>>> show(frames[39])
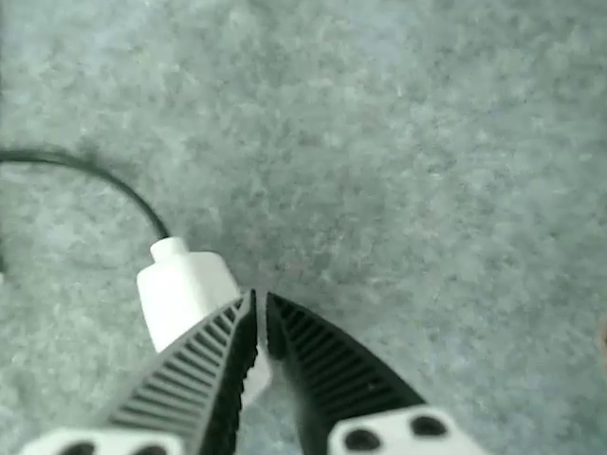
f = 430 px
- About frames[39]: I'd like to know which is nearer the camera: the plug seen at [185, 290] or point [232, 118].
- The plug seen at [185, 290]
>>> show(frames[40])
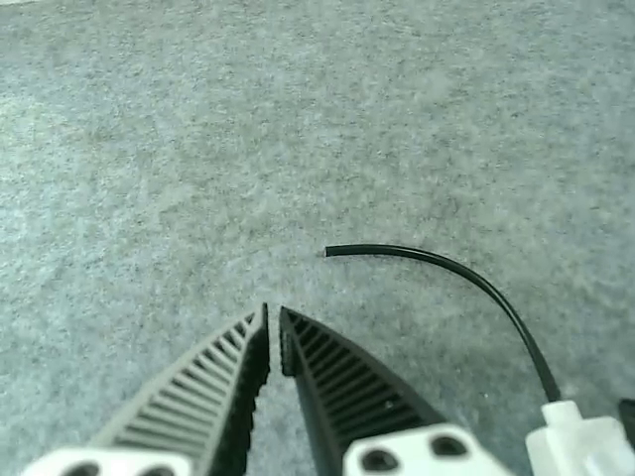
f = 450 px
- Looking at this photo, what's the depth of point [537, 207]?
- 20.9 centimetres
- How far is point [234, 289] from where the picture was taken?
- 19.8 centimetres
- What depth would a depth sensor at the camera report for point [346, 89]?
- 26.6 centimetres
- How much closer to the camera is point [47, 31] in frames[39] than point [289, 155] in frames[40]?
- 9.0 centimetres
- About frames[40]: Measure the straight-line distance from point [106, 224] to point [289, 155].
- 9.9 centimetres
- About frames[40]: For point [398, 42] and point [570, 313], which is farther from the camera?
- Point [398, 42]
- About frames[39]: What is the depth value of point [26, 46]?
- 15.1 centimetres
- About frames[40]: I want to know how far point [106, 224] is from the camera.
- 22.6 centimetres
